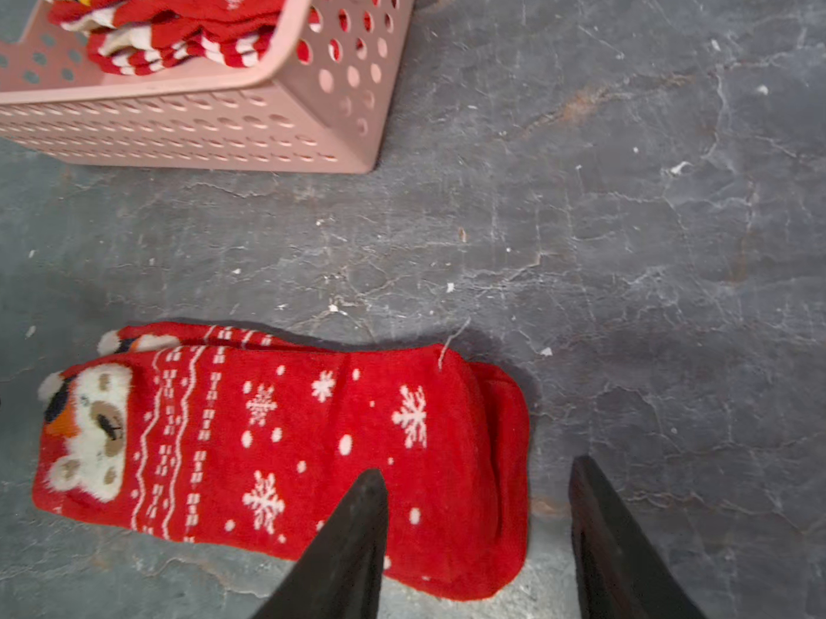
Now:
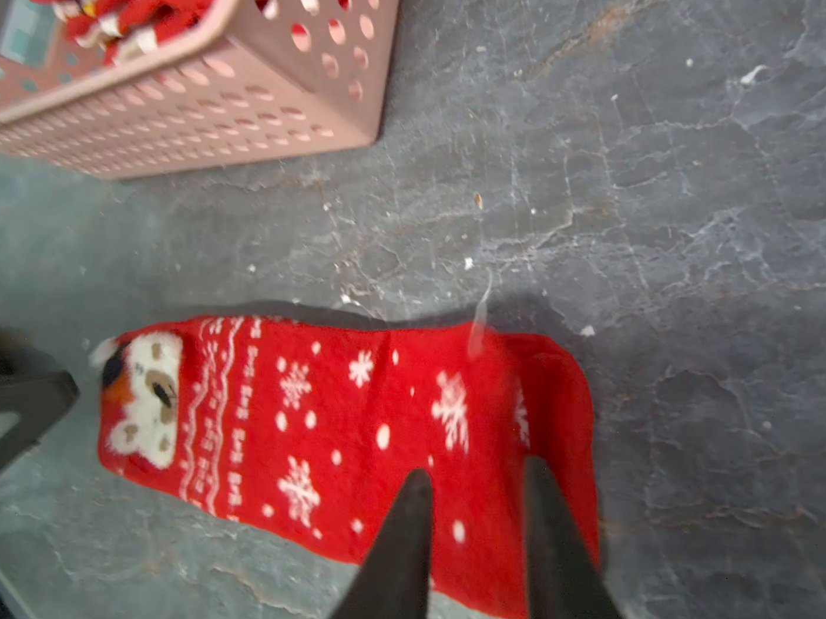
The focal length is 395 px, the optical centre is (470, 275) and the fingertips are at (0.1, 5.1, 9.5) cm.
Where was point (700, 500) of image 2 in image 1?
[624, 487]
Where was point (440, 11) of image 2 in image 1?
[438, 67]
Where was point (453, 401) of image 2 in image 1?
[414, 409]
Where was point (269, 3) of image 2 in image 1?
[306, 53]
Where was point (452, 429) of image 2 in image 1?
[411, 432]
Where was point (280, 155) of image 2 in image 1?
[276, 169]
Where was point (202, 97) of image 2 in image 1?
[224, 116]
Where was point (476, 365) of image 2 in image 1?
[438, 378]
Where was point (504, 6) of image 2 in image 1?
[495, 75]
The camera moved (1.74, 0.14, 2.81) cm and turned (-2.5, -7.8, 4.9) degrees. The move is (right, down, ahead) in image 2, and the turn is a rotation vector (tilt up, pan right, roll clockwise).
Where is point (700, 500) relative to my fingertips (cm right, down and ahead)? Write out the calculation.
Match in image 1: (624, 487)
Lens distortion: small
Without the rotation = (624, 487) rotated by (2.5, 7.8, -4.9) degrees = (704, 462)
Parallax in y = 462 − 500 = -38 px
Pixels from centre = 462 − 275 = 187 px
Depth = (focal length × move down − pixels from centre × move ahead) / parallax = (395 × 0.14 − 187 × 2.81) / (-38) = (55.3 − 525.47) / (-38) = -470.17 / (-38) = 12.4 cm
Right of the camera ≈ 7.2 cm
Down from the camera ≈ 6.6 cm
From the fingertips = (right, down, depth) − fingertips = (7.2, 6.6, 12.4) − (0.1, 5.1, 9.5) = (7.1, 1.5, 2.9) cm
Would closing now pinch that exact spot? no
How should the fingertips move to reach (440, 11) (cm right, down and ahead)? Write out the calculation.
Match in image 1: (438, 67)
Lens distortion: small
Without the rotation = (438, 67) rotated by (2.5, 7.8, -4.9) degrees = (473, 47)
Parallax in y = 47 − 11 = 36 px
Pixels from centre = 47 − 275 = -228 px
Depth = (focal length × move down − pixels from centre × move ahead) / parallax = (395 × 0.14 − (-228) × 2.81) / 36 = (55.3 − (-640.68)) / 36 = 695.98 / 36 = 19.3 cm
Right of the camera ≈ -1.5 cm
Down from the camera ≈ -12.0 cm
From the fingertips = (right, down, depth) − fingertips = (-1.5, -12.0, 19.3) − (0.1, 5.1, 9.5) = (-1.6, -17.1, 9.8) cm
Would closing now pinch that exact spot? no
